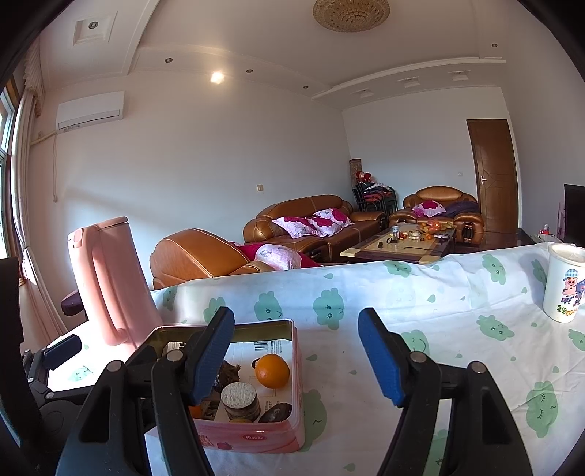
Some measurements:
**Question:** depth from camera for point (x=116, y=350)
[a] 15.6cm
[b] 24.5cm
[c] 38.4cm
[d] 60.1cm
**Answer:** [b] 24.5cm

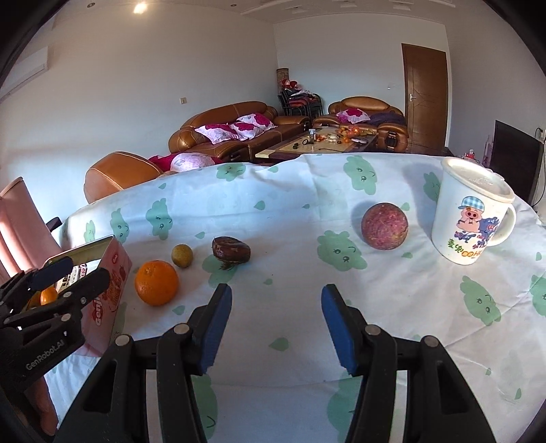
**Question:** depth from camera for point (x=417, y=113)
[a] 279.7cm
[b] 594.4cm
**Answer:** [a] 279.7cm

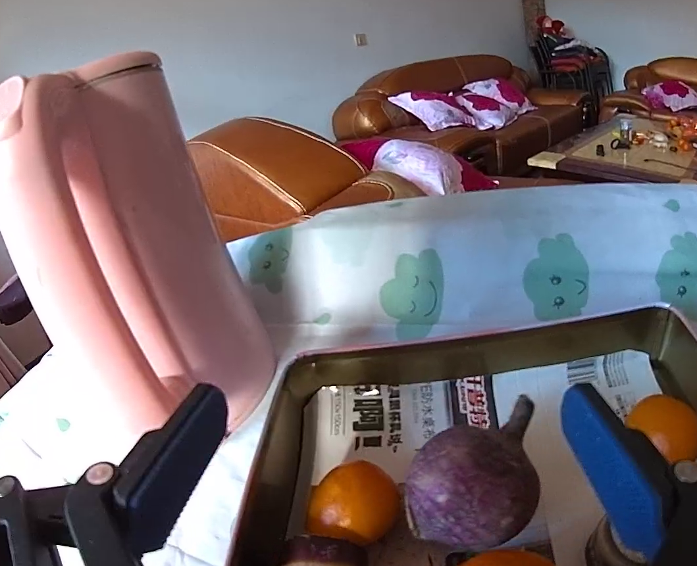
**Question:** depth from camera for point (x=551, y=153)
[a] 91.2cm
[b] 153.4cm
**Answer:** [b] 153.4cm

